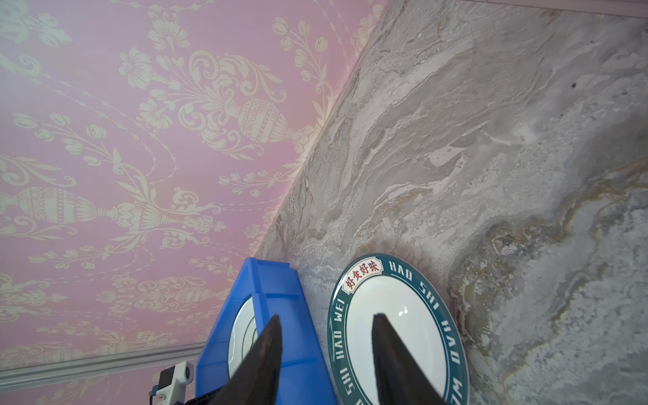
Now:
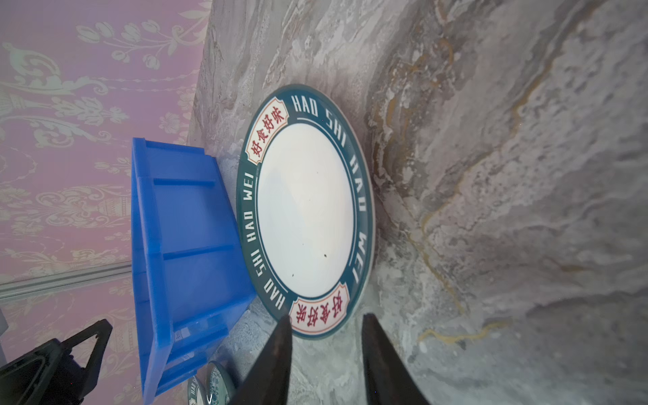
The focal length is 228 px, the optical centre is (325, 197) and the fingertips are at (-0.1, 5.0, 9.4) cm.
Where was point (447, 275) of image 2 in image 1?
out of view
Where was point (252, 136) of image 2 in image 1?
[348, 274]
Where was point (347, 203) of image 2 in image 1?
[438, 351]
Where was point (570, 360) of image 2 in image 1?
out of view
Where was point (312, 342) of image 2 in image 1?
out of view
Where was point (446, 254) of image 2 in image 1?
out of view
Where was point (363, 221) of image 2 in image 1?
[457, 370]
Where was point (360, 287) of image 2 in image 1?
out of view
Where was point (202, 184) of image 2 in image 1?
[291, 296]
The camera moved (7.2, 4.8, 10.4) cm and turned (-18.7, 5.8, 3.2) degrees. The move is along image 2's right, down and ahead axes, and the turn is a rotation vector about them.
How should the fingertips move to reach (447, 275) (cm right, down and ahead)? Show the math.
Match in image 1: out of view, so can't triangulate
Depth ≈ 11.1 cm
Right of the camera ≈ 5.9 cm
Down from the camera ≈ 3.6 cm
Offset = (right, down, depth) - fingertips = (5.9, 3.6, 11.1) - (-0.1, 5.0, 9.4) = (6.0, -1.4, 1.7) cm
Between the fingers? no
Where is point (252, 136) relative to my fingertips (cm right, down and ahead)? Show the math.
Match in image 1: (348, 274)
Lens distortion: small
Corrected for the turn = (348, 274) rotated by (18.7, -5.8, -3.2) degrees = (326, 196)
Parallax in x = 326 - 252 = 74 px
Pixels from centre = 326 - 325 = 1 px
Depth = (focal length × move right - pixels from centre × move ahead) / parallax = (228 × 7.2 - 1 × 10.4) / 74 = (1641.6 - 10.4) / 74 = 1631.2 / 74 = 22.0 cm
Right of the camera ≈ -7.1 cm
Down from the camera ≈ -5.5 cm
Offset = (right, down, depth) - fingertips = (-7.1, -5.5, 22.0) - (-0.1, 5.0, 9.4) = (-7.0, -10.5, 12.6) cm
Between the fingers? no
